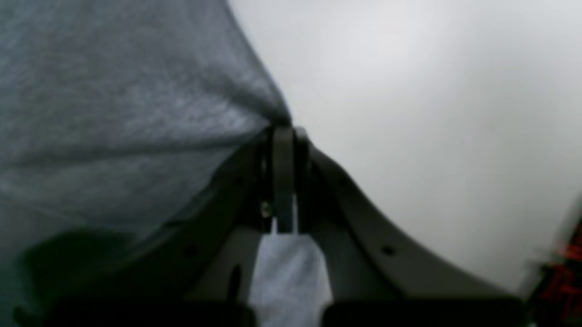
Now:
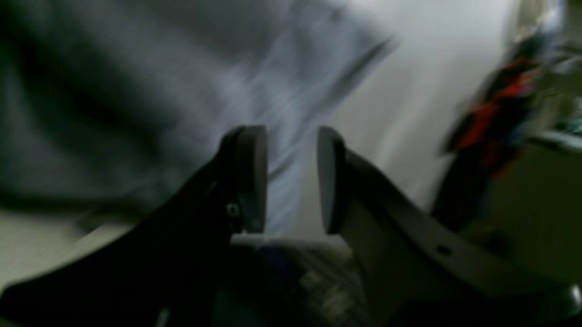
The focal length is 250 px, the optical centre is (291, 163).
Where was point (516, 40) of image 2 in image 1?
out of view
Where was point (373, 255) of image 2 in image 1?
on the gripper
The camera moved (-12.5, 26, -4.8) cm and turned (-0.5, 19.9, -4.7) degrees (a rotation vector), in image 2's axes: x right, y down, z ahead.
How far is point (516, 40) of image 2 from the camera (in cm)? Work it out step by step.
Same point in image 1: out of view, so can't triangulate
Depth by eye ≈ 56.1 cm
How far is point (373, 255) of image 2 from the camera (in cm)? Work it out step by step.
Same point in image 1: it moves with the camera, so can't triangulate
Depth by eye ≈ 7.7 cm
